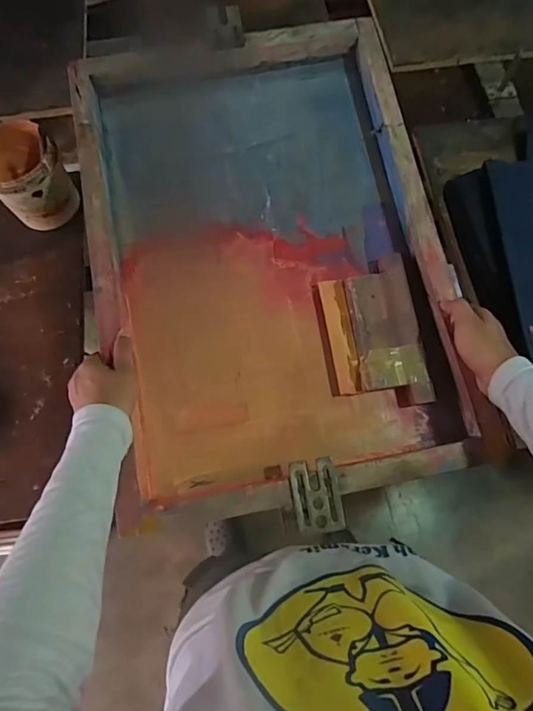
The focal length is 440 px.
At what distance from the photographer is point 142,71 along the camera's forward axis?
26.46 inches

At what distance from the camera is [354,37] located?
66.9 centimetres

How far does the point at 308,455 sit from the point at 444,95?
31.49 inches

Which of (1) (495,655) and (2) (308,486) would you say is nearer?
(1) (495,655)

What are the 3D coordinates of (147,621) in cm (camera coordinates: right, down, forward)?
(-36.3, 81.3, 134.8)

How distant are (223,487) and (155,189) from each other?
421 mm

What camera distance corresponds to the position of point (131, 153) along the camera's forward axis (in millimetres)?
645

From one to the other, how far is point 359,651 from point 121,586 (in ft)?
4.131

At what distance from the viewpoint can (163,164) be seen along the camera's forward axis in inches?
24.98

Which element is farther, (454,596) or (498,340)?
(498,340)

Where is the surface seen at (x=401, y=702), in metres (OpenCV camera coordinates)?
(0.079, 0.204, 0.259)

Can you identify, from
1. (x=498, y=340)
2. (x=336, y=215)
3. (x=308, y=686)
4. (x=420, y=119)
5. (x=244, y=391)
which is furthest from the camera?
(x=420, y=119)

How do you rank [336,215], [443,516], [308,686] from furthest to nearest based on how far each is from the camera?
[443,516]
[336,215]
[308,686]

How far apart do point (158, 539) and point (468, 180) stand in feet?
4.264

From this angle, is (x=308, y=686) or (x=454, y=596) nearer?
(x=308, y=686)

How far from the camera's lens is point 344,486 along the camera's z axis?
50.2cm

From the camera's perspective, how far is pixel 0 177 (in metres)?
0.750

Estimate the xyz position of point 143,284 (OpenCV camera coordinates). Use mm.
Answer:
(-167, -97, 599)

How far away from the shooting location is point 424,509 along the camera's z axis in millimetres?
1427

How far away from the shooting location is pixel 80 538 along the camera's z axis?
388 millimetres

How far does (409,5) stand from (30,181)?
2.851 ft

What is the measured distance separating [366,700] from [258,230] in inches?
20.68

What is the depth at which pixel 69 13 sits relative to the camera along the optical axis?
3.301ft
